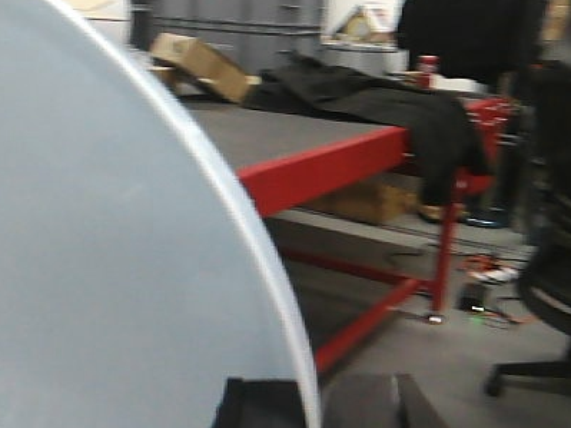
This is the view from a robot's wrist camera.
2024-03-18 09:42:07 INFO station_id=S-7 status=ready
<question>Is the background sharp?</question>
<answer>No, it's somewhat blurry.</answer>
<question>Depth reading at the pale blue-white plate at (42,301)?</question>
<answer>15.0 cm</answer>
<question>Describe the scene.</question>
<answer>A large, pale blue-white rounded object fills the left side of the view, very close to the camera. Behind it is a workshop-like space with a red-framed table holding dark fabric and cardboard boxes. Part of a black chair is at the right, and cables lie on the grey floor.</answer>
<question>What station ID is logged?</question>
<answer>S-7</answer>
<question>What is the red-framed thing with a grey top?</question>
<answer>It is a table or workbench.</answer>
